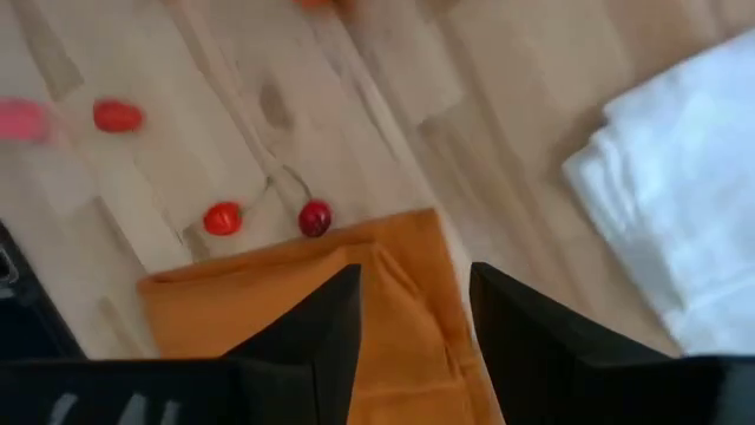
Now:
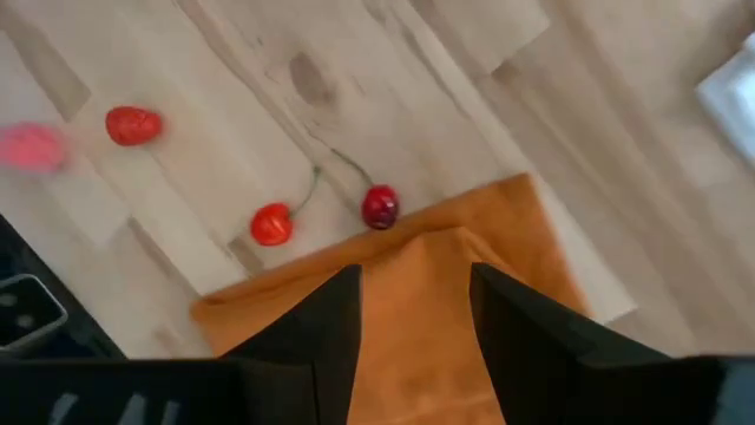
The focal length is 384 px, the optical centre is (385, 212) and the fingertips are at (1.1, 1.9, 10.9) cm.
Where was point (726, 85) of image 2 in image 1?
[577, 166]
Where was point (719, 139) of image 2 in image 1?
[575, 205]
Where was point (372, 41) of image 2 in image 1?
[328, 86]
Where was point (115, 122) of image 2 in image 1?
[101, 110]
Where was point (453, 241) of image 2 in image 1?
[370, 255]
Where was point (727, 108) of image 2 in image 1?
[579, 184]
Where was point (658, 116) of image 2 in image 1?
[534, 180]
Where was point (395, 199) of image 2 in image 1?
[329, 213]
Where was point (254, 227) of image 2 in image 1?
[206, 219]
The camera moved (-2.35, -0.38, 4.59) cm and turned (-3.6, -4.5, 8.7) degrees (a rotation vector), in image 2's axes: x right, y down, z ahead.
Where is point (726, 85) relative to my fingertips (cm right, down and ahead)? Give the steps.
Same point in image 1: (577, 166)
Lens distortion: small
With the camera's turn undone = (577, 166) rotated by (3.6, 4.5, -8.7) degrees = (607, 106)
Parallax in x = 607 - 726 = -119 px
Pixels from centre = 607 - 385 = 222 px
Depth = (focal length * move right - pixels from centre * move ahead) / parallax = (384 * (-2.35) - 222 * 4.59) / (-119) = (-902.4 - 1018.98) / (-119) = -1921.38 / (-119) = 16.1 cm
Right of the camera: about 14.5 cm
Down from the camera: about -5.4 cm
Offset = (right, down, depth) - fingertips = (14.5, -5.4, 16.1) - (1.1, 1.9, 10.9) = (13.4, -7.3, 5.2) cm
Would closing now pinch that exact spot? no
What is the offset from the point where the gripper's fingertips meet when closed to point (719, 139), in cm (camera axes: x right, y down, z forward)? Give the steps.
Same point in image 1: (575, 205)
Lens distortion: small
With the camera's turn undone = (575, 205) rotated by (3.6, 4.5, -8.7) degrees = (610, 148)
Parallax in x = 610 - 719 = -109 px
Pixels from centre = 610 - 385 = 225 px
Depth = (focal length * move right - pixels from centre * move ahead) / parallax = (384 * (-2.35) - 225 * 4.59) / (-109) = (-902.4 - 1032.75) / (-109) = -1935.15 / (-109) = 17.8 cm
Right of the camera: about 15.7 cm
Down from the camera: about -3.4 cm
Offset = (right, down, depth) - fingertips = (15.7, -3.4, 17.8) - (1.1, 1.9, 10.9) = (14.6, -5.3, 6.9) cm
Would closing now pinch that exact spot? no
